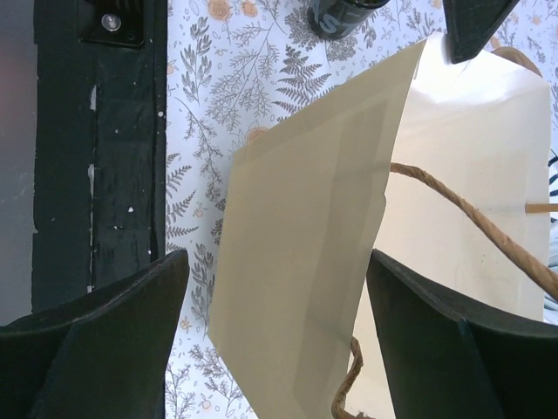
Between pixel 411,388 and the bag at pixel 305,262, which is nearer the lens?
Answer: Pixel 411,388
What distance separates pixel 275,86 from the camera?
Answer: 17.3 inches
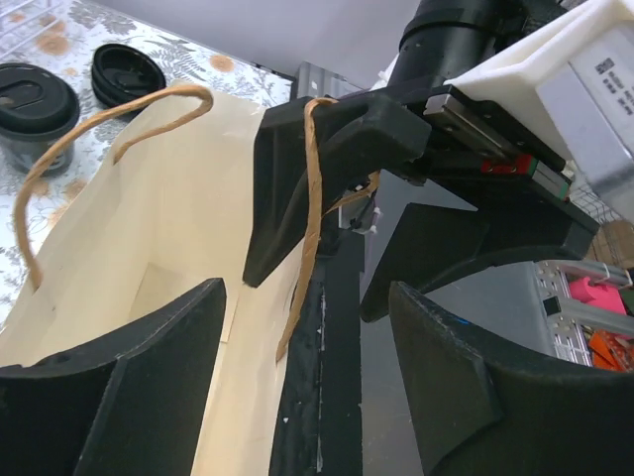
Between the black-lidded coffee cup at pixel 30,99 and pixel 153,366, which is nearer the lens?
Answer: Pixel 153,366
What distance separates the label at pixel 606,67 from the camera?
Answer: 3.5 inches
